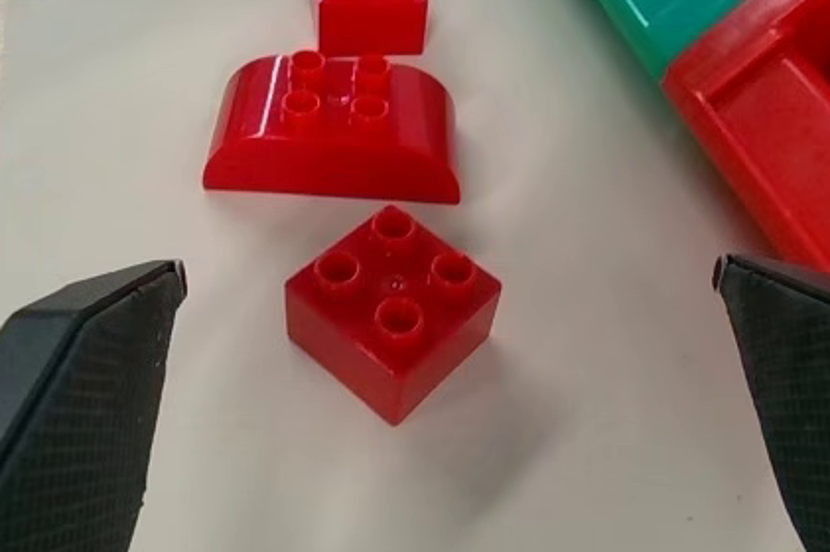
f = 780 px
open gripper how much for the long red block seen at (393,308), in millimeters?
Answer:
35mm
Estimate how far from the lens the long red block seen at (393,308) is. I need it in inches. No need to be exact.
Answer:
6in
